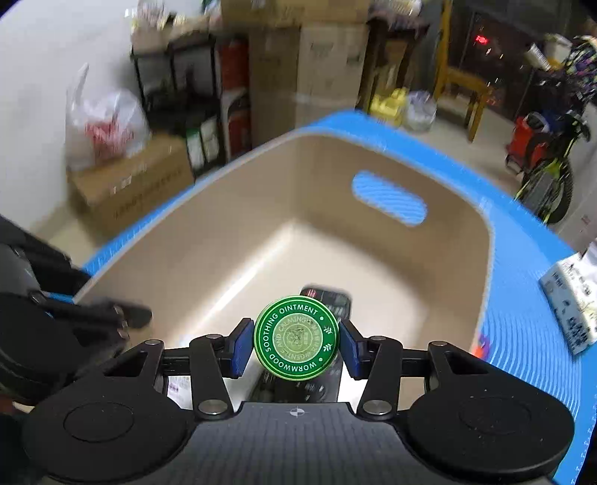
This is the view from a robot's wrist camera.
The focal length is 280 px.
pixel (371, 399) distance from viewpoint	0.061 m.
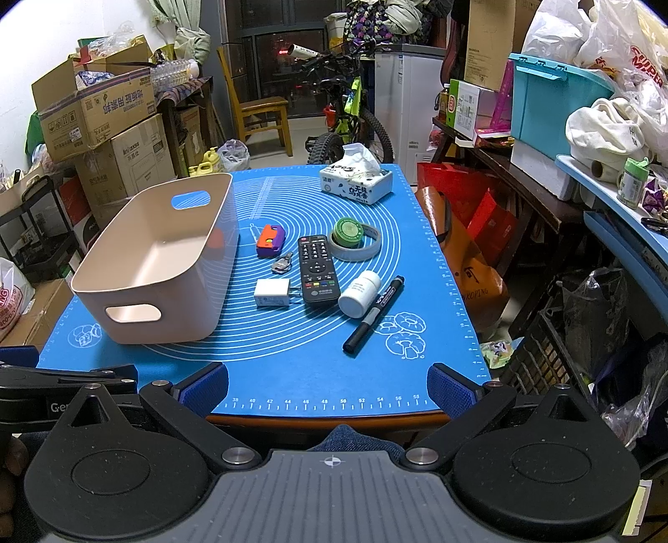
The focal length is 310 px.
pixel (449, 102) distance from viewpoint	1.079 m.
